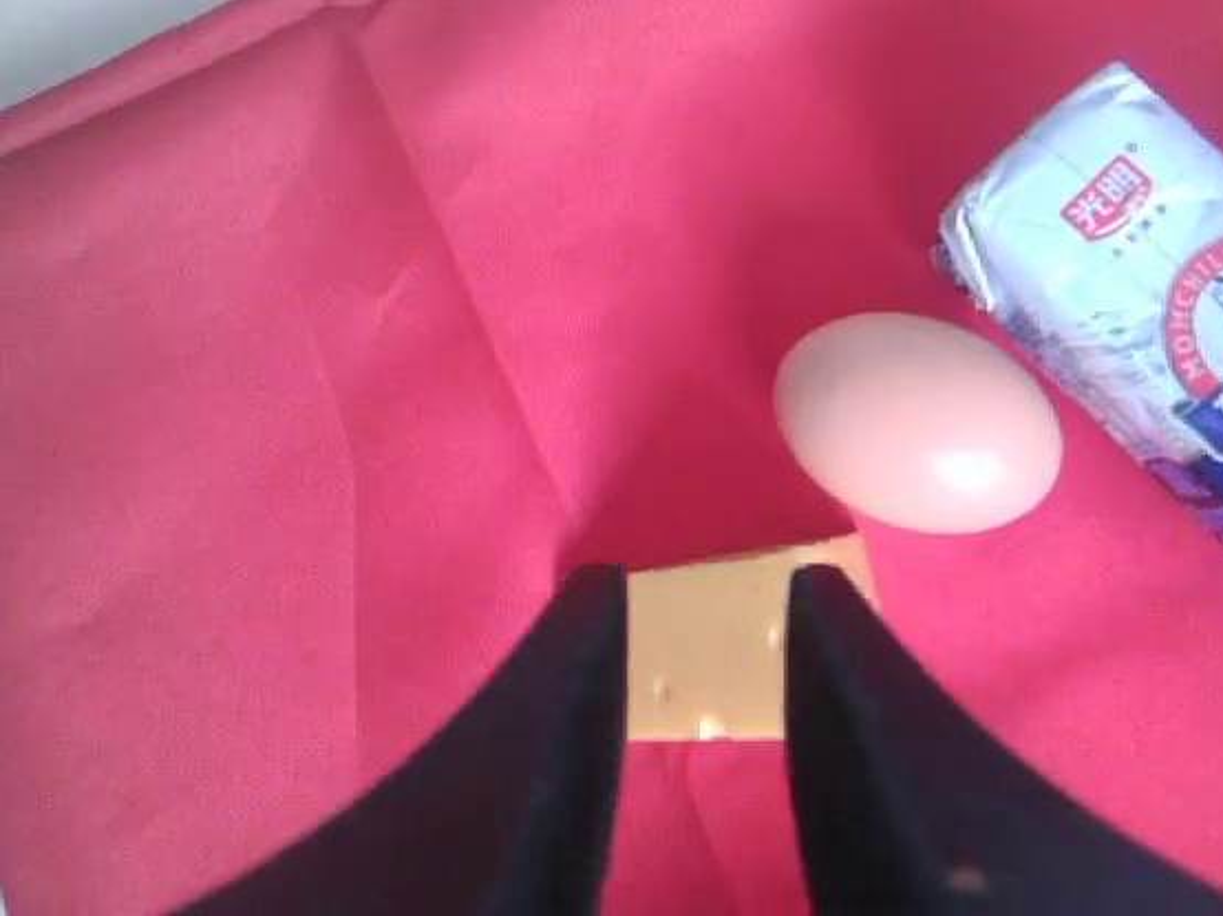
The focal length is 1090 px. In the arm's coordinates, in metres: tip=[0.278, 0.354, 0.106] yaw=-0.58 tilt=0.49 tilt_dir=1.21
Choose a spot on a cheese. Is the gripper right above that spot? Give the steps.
Cheese: at (711, 658)
Going straight down, the gripper lands at: (750, 576)
Error right in the picture ≈ -0.008 m
Error up in the picture ≈ -0.016 m
Picture right, in the arm's axes = (cos(yaw), sin(yaw)) = (cos(-0.58), sin(-0.58)) = (0.836, -0.548)
Picture up, in the arm's axes = (-sin(yaw), cos(yaw)) = (0.548, 0.836)
Move = error right * picture right + error up * picture up = -0.008 * (0.836, -0.548) + (-0.016) * (0.548, 0.836) = (-0.015, -0.009) m
Goal = tip + move = (0.278, 0.354) + (-0.015, -0.009) = (0.263, 0.345) m
Distance to move = sqrt((-0.015)^2 + (-0.009)^2) = 0.017 m
Lined up (within 0.02 m)? 0.017 < 0.02, so yes
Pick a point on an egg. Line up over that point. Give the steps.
Egg: at (917, 420)
Going straight down, the gripper lands at: (750, 576)
Error right in the picture ≈ 0.032 m
Error up in the picture ≈ 0.031 m
Picture right, in the arm's axes = (cos(yaw), sin(yaw)) = (cos(-0.58), sin(-0.58)) = (0.836, -0.548)
Picture up, in the arm's axes = (-sin(yaw), cos(yaw)) = (0.548, 0.836)
Move = error right * picture right + error up * picture up = 0.032 * (0.836, -0.548) + 0.031 * (0.548, 0.836) = (0.044, 0.008) m
Goal = tip + move = (0.278, 0.354) + (0.044, 0.008) = (0.322, 0.362) m
Distance to move = sqrt(0.044^2 + 0.008^2) = 0.045 m
Lined up before the move (within 0.02 m)? 0.045 >= 0.02, so no
